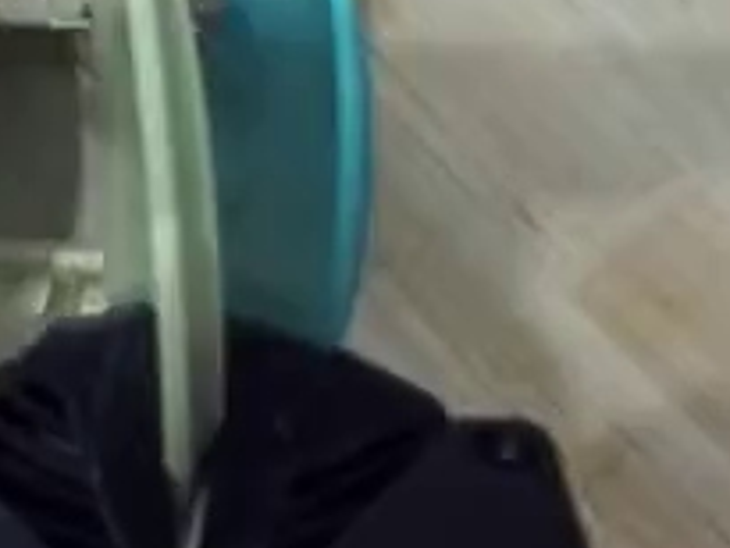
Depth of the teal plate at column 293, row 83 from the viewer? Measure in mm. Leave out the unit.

224

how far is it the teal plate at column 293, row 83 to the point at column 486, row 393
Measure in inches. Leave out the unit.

5.6

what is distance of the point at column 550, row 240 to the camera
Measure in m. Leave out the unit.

0.339

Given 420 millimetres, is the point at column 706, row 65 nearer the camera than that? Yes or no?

yes

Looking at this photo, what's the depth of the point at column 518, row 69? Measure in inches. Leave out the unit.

13.0

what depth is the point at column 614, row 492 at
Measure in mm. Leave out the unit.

355

